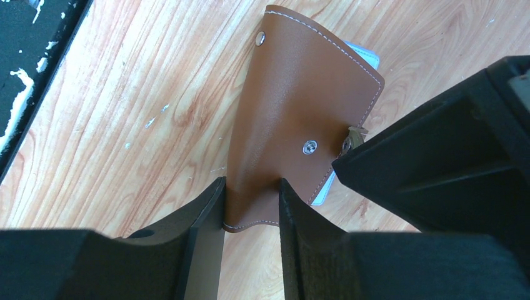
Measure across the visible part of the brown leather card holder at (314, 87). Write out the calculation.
Physical size ≈ 6.0 cm
Edge pixels: (236, 114), (344, 140)
Size in the image = √((344 − 236)² + (140 − 114)²) = 111 px
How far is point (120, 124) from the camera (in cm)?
13.3
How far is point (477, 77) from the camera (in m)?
0.07
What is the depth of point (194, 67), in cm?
13.5
